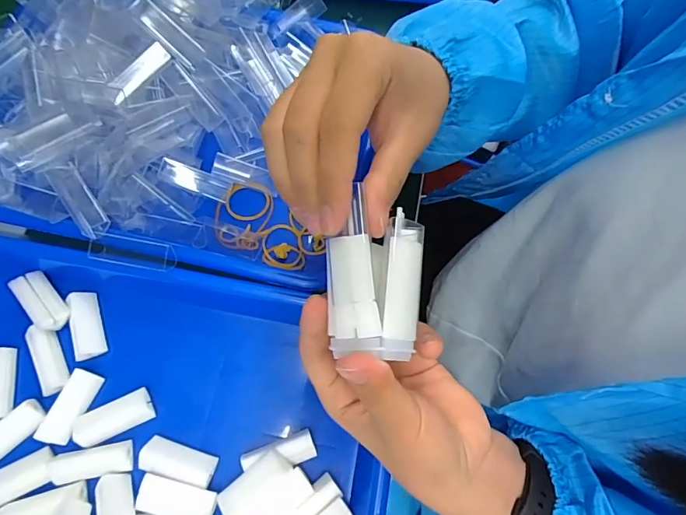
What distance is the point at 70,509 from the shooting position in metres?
0.252

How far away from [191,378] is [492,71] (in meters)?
0.271

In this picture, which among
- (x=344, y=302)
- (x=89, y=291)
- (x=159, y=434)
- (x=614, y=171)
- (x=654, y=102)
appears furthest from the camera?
(x=89, y=291)

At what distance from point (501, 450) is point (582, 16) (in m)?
0.287

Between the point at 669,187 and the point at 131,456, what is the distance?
1.109 ft

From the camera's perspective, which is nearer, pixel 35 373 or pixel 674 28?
pixel 674 28

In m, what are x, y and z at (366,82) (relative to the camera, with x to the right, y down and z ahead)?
(0.010, -0.075, 0.185)

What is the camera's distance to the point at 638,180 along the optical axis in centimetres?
22.2

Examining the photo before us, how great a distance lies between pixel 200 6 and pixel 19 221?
21.4cm

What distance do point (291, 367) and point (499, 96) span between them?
22.1 centimetres

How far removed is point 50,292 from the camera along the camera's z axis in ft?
0.993

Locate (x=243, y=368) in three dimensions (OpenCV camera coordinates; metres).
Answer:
(-0.071, 0.078, 0.305)

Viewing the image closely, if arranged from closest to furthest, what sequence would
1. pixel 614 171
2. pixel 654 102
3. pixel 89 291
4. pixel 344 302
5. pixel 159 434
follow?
1. pixel 344 302
2. pixel 654 102
3. pixel 614 171
4. pixel 159 434
5. pixel 89 291

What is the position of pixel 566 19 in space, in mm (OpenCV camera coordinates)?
(158, -169, 306)

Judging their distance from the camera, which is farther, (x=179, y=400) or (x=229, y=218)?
(x=229, y=218)

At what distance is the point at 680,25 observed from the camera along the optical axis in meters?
0.237

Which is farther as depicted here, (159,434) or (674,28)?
(159,434)

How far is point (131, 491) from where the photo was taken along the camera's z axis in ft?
0.872

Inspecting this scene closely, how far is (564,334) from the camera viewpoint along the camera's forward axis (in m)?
0.256

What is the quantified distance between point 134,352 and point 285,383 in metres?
0.108

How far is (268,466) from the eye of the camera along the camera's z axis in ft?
0.875

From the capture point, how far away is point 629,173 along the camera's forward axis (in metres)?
0.228

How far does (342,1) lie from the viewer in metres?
0.440
